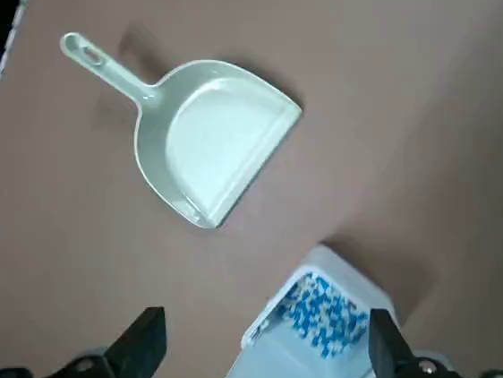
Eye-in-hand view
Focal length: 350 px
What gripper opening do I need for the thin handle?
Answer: 3.0 cm
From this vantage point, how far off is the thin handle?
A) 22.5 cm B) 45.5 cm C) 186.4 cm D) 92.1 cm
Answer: B
